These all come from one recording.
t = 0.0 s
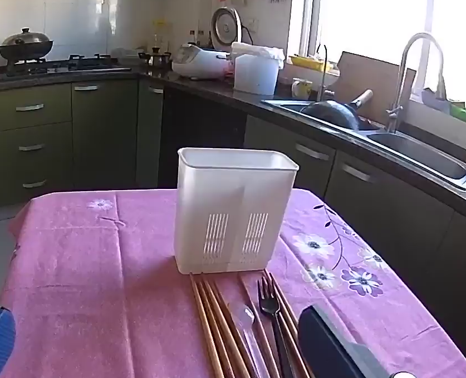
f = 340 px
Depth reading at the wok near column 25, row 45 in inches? 58.2
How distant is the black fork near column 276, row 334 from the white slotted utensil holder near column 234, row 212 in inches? 6.1
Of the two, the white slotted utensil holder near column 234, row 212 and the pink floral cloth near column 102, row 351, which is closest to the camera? pink floral cloth
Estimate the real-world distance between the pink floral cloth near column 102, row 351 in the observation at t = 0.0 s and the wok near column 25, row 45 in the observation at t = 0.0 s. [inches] 70.3
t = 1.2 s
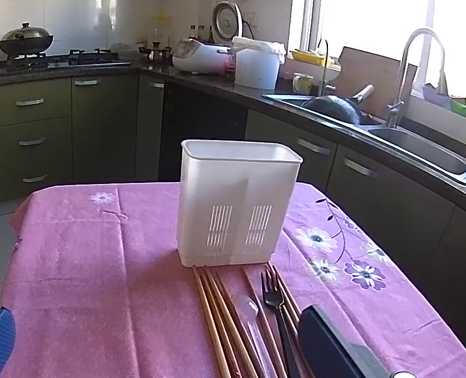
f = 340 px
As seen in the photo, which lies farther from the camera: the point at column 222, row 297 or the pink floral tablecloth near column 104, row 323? point at column 222, row 297
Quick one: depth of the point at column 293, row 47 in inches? 69.4
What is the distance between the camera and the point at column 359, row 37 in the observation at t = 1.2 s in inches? 61.3
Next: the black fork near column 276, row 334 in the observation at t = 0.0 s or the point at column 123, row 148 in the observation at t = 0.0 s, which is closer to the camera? black fork near column 276, row 334 in the observation at t = 0.0 s
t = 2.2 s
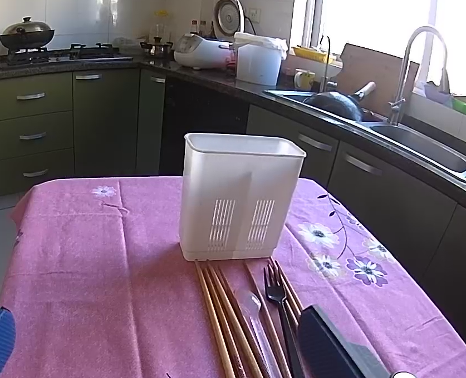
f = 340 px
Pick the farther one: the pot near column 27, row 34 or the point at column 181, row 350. pot near column 27, row 34
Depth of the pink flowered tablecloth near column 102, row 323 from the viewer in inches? 12.7
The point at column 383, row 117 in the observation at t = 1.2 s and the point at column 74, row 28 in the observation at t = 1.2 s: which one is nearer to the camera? point at column 383, row 117 in the observation at t = 1.2 s
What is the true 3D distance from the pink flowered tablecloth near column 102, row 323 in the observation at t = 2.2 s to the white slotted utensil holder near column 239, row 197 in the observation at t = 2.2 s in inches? 8.5
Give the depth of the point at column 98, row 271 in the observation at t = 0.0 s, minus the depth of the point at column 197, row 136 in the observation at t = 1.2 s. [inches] -45.0
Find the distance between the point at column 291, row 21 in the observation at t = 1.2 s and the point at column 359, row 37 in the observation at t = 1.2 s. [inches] 14.7
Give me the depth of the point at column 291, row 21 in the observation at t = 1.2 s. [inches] 66.3
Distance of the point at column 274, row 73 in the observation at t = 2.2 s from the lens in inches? 59.5
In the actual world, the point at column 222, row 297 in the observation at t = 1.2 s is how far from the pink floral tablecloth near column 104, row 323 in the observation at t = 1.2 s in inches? 5.8
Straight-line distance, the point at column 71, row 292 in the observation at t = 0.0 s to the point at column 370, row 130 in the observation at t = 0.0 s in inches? 47.5
